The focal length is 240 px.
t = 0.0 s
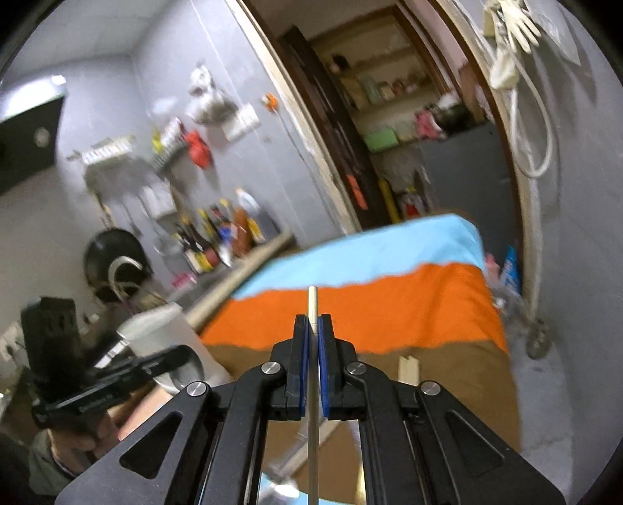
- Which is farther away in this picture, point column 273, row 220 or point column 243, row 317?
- Point column 273, row 220 is further away.
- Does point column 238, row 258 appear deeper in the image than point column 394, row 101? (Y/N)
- N
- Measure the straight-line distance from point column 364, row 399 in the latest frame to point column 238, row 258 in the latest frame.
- I get 0.957 metres.
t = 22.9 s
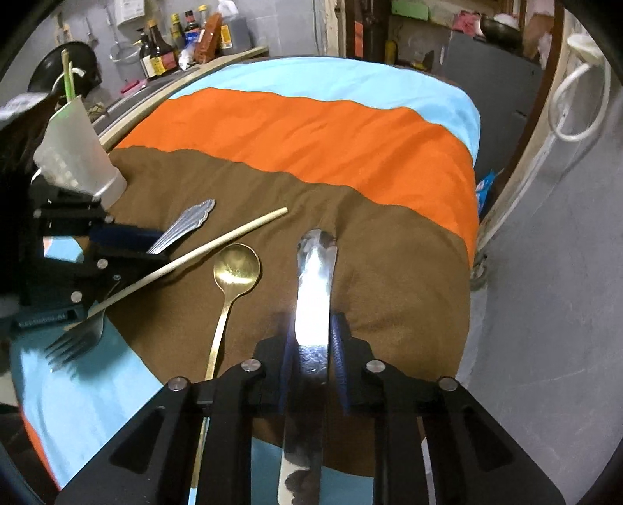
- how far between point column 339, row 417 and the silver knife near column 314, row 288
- Best guess: 0.068 metres.
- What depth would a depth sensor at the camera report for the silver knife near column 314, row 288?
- It's roughly 0.124 metres from the lens.
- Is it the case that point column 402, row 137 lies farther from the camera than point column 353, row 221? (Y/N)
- Y
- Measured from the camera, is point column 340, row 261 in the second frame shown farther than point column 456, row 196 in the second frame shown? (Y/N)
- N
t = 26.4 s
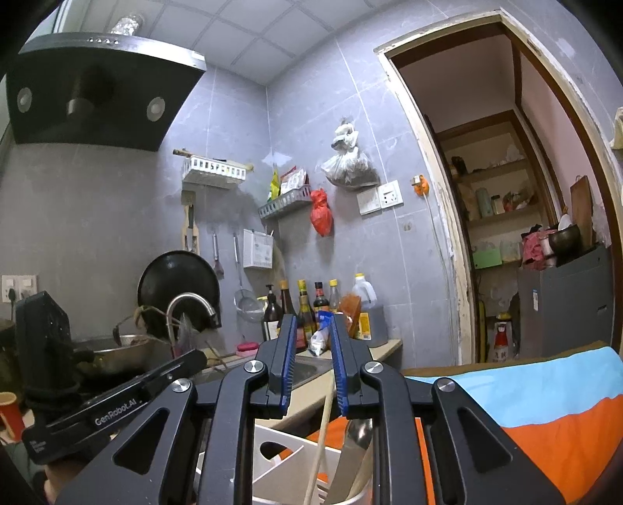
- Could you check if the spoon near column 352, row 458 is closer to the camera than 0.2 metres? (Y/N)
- Y
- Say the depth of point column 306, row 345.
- The camera is 0.842 metres from point column 306, row 345.
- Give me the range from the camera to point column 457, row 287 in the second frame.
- The depth is 0.131 metres.
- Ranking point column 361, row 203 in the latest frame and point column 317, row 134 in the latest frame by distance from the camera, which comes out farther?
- point column 317, row 134 in the latest frame
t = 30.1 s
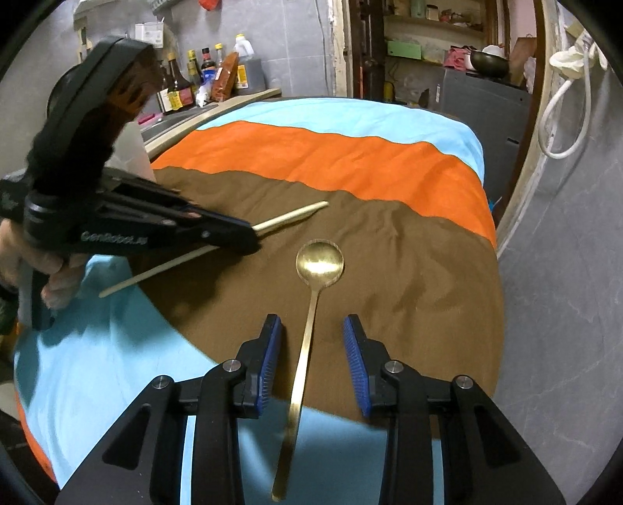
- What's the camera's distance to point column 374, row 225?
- About 0.169 metres from the camera.
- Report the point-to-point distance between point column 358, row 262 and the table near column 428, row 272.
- Close to 0.047 metres.
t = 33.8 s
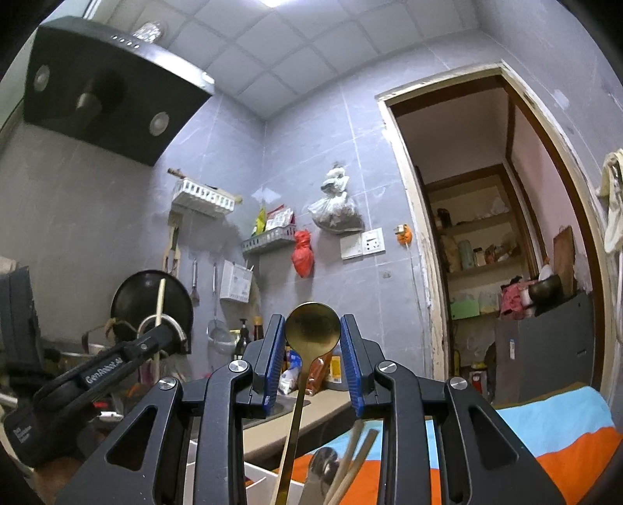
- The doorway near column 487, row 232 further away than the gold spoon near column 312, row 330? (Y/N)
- Y
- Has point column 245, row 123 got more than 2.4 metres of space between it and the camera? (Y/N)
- N
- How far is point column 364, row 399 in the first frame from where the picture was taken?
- Looks like 0.067 metres.
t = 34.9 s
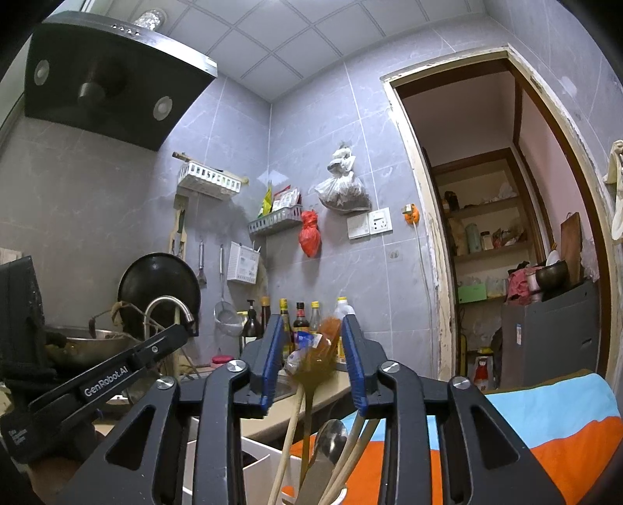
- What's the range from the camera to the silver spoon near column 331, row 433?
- Around 0.101 metres.
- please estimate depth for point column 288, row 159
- About 1.181 metres from the camera.
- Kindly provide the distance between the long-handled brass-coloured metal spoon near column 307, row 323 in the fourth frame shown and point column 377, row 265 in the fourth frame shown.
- Just about 0.057 metres.
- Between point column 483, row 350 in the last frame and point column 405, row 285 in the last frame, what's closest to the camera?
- Pretty sure it's point column 405, row 285 in the last frame.
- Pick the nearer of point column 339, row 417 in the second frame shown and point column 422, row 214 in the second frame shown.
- Point column 339, row 417 in the second frame shown is closest.
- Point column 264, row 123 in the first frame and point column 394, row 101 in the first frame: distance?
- Roughly 1.449 metres.
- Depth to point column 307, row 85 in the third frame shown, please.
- The depth is 1.056 metres.
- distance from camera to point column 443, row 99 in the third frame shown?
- Depth: 1.514 metres.
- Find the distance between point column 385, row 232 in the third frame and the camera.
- It's 0.812 metres away.
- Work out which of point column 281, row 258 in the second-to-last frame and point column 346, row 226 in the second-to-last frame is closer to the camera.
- Pretty sure it's point column 346, row 226 in the second-to-last frame.
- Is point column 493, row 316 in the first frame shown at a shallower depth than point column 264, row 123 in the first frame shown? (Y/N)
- Y
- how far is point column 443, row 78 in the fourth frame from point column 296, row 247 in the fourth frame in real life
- It's about 1.109 metres.
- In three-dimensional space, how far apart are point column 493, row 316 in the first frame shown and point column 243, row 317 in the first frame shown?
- I'd say 0.424 metres.
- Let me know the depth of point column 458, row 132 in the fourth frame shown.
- Somewhere near 0.290 metres.
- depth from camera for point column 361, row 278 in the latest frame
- Close to 0.846 metres.
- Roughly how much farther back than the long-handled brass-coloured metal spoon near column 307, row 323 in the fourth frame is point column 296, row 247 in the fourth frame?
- It's 0.035 metres farther away.
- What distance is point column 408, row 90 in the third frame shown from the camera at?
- It's 0.744 metres away.
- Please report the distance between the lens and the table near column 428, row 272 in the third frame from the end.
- Close to 0.141 metres.
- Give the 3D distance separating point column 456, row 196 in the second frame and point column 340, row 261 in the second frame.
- 0.118 metres or so.
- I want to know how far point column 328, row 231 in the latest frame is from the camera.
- Looks like 0.960 metres.
